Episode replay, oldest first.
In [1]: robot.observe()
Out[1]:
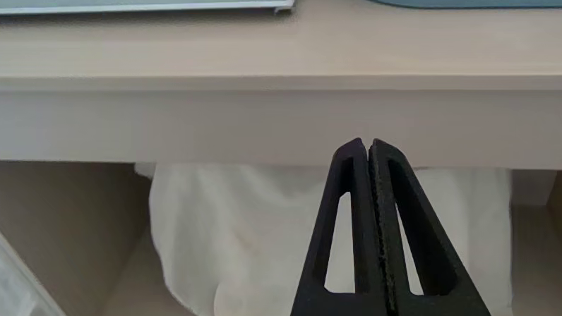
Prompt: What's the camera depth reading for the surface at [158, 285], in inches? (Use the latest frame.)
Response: 32.9 inches

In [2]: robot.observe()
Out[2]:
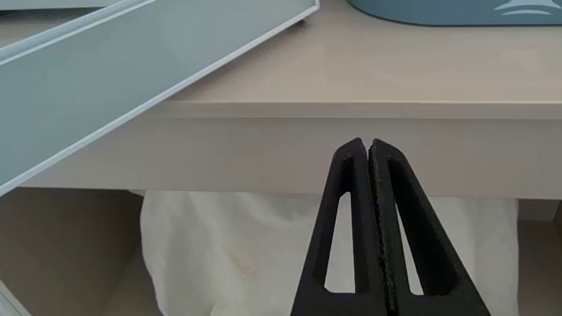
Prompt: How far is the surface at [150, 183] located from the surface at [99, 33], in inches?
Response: 7.5 inches

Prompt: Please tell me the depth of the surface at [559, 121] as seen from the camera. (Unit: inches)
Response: 12.5 inches

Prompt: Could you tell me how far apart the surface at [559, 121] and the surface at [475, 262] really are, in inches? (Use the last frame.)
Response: 11.2 inches

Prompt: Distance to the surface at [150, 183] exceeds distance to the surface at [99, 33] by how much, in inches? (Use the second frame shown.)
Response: 6.5 inches

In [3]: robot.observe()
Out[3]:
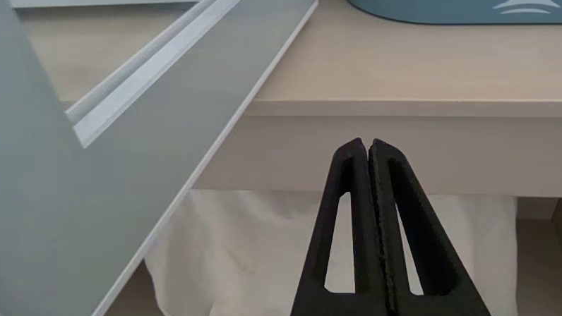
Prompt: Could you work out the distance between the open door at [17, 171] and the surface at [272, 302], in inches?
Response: 21.6 inches

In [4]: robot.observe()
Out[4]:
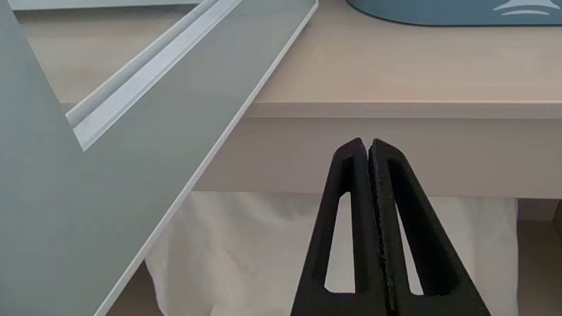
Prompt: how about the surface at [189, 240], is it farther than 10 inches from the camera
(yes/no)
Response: yes

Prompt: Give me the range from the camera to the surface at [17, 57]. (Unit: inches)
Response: 5.9 inches

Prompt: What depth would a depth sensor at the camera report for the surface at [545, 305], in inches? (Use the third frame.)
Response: 27.3 inches

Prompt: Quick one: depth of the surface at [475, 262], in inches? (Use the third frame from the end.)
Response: 21.7 inches

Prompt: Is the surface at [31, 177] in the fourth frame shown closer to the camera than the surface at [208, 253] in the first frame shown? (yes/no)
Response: yes

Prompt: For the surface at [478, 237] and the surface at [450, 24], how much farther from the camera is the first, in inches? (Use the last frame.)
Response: 5.0 inches

